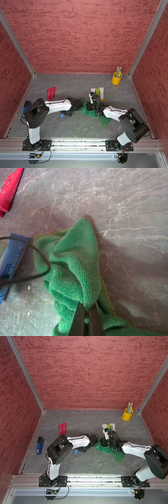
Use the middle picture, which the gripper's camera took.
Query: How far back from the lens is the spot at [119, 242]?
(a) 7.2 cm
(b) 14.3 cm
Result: b
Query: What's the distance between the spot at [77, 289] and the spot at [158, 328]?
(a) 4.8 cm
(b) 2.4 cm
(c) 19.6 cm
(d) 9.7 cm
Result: d
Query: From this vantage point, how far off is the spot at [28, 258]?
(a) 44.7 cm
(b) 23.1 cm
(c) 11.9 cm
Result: b
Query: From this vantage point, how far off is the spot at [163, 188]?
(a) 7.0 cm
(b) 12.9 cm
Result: b
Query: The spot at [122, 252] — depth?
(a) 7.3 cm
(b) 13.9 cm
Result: b
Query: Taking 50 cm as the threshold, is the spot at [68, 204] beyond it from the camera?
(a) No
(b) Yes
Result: a
